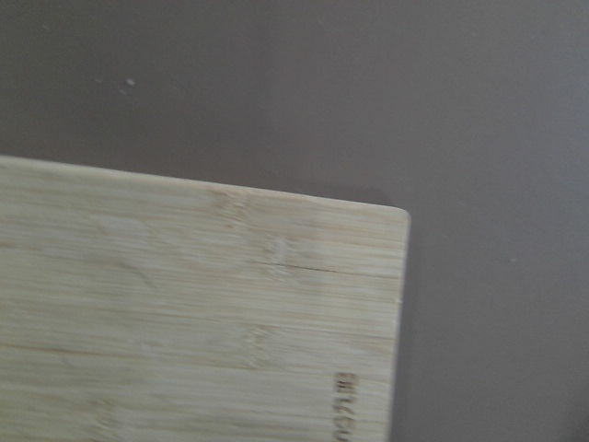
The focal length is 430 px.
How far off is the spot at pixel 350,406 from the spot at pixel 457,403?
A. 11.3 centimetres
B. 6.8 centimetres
B. 6.8 centimetres
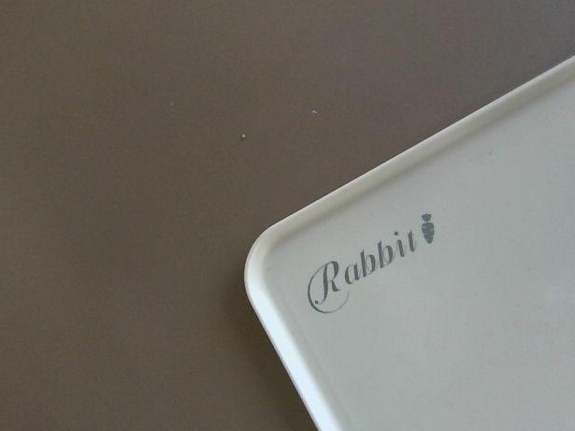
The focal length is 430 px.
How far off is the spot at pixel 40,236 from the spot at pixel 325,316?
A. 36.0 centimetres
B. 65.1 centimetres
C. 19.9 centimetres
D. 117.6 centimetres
C. 19.9 centimetres
